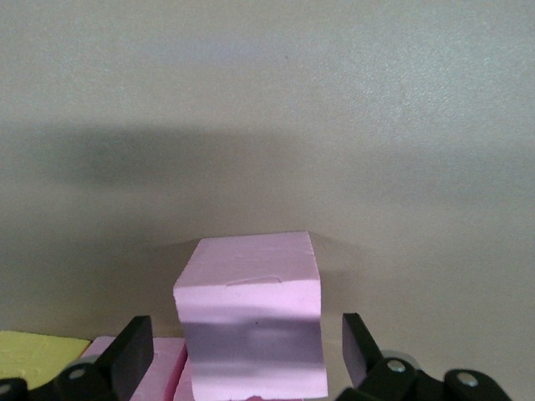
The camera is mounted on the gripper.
What is the separation between the fingertips and the pink block at [247, 291]? 3.9 cm
